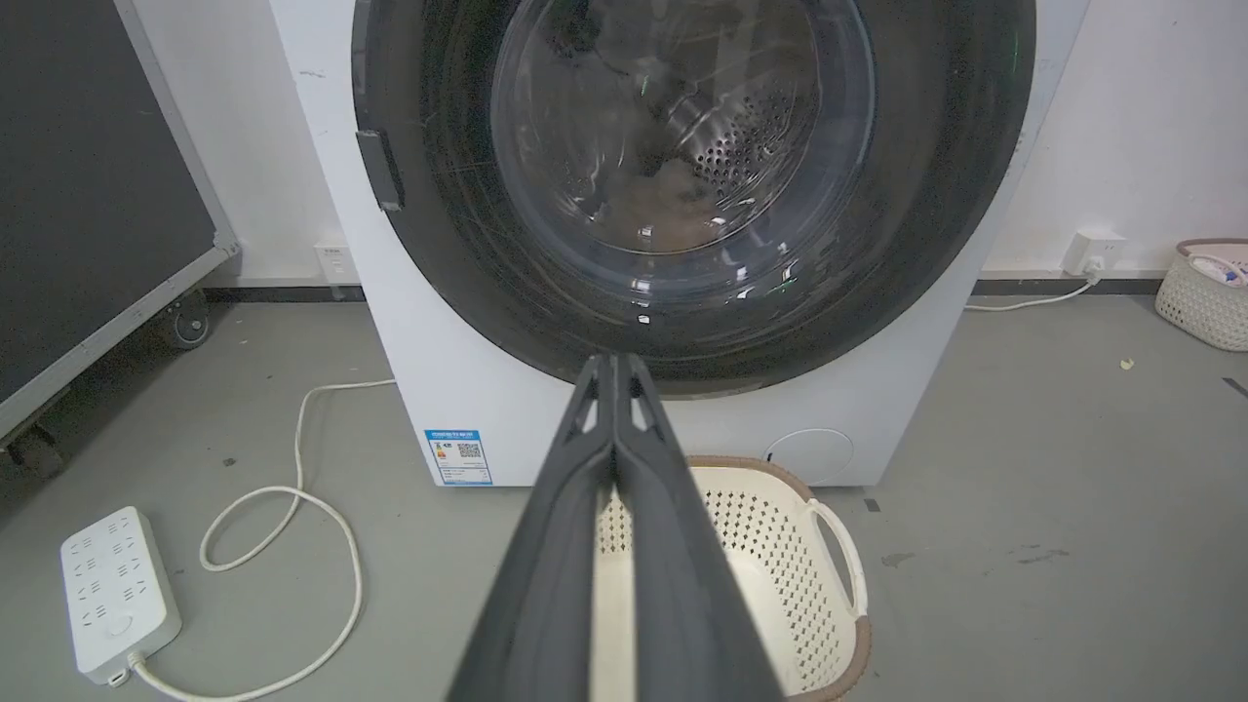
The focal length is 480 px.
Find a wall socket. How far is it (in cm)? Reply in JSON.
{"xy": [1098, 245], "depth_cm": 96.2}
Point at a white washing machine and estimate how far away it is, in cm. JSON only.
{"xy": [686, 181], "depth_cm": 44.3}
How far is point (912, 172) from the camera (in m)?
0.353
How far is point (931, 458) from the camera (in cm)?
71.1
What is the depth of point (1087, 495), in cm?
64.5
